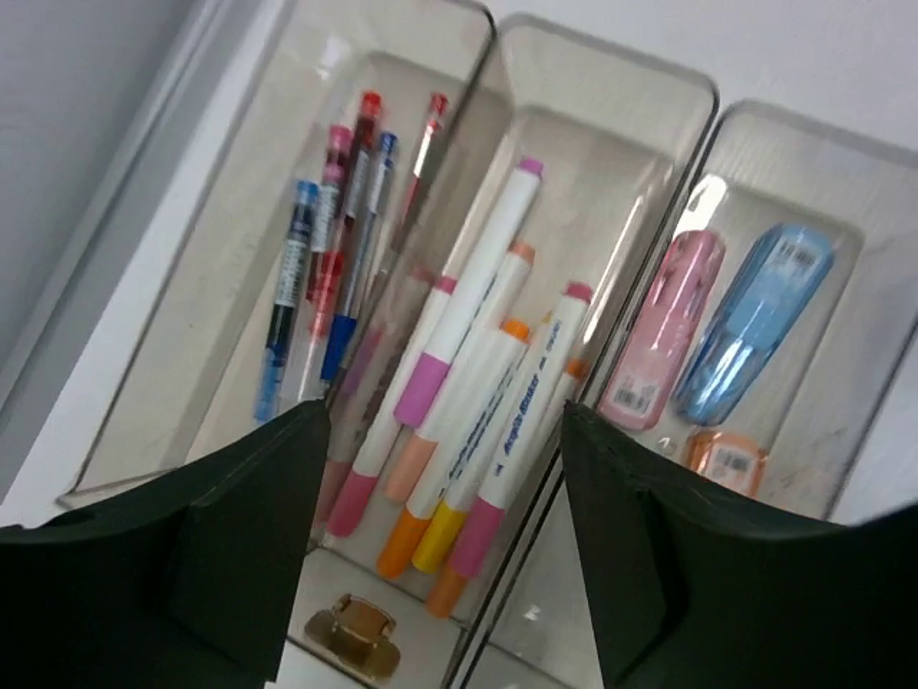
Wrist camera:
What's the depth of the white marker at (508, 214) in this frame in centimetres? Use a full sentence. -> In this image, the depth of the white marker at (508, 214) is roughly 23.6 centimeters.
The white marker at (508, 214) is on the left or the right of the end effector? Use a full sentence. -> Relative to the gripper, the white marker at (508, 214) is on the right.
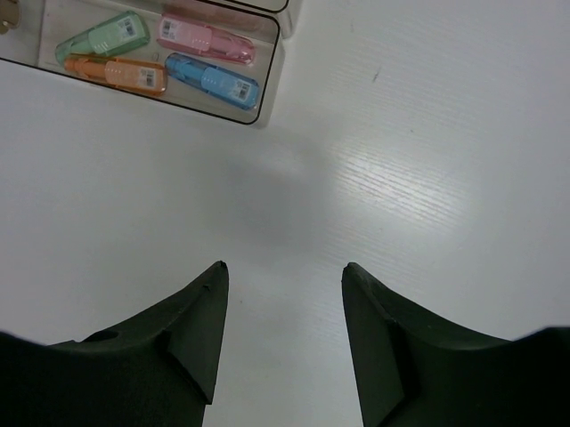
What's the depth of the orange-ended pen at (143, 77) in this frame in centimetres? Use a full sentence. -> In this image, the depth of the orange-ended pen is roughly 30.1 centimeters.
The orange-ended pen is on the left or the right of the end effector? Use a full sentence. -> Relative to the gripper, the orange-ended pen is on the left.
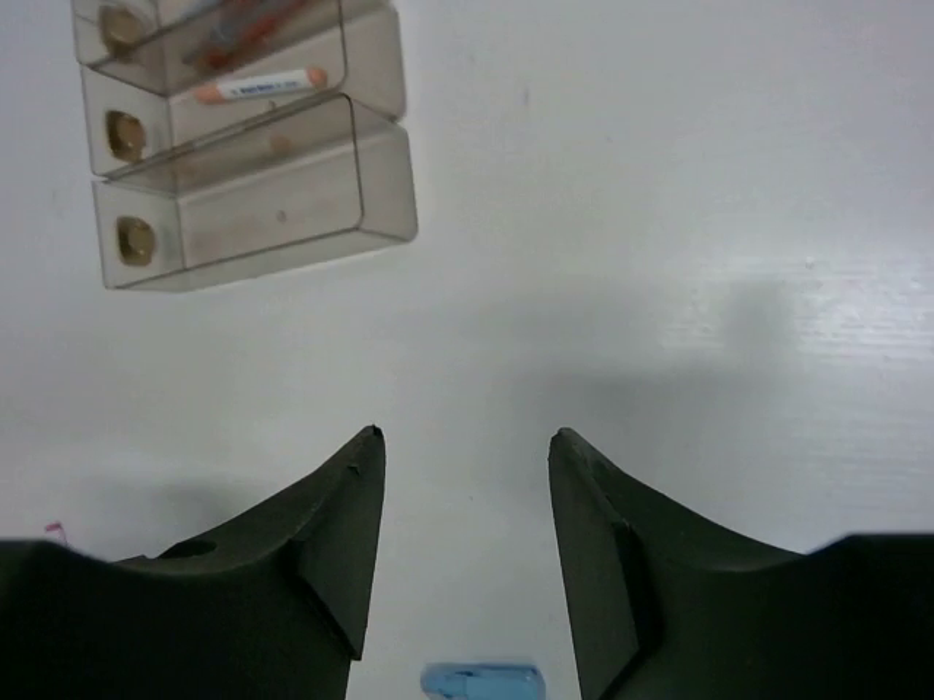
What's the depth of the white marker at (307, 79) in this frame in centimetres? Use a full sentence. -> In this image, the depth of the white marker at (307, 79) is roughly 39.2 centimeters.
The white marker at (307, 79) is on the left or the right of the end effector? Use a full sentence. -> Relative to the gripper, the white marker at (307, 79) is on the left.
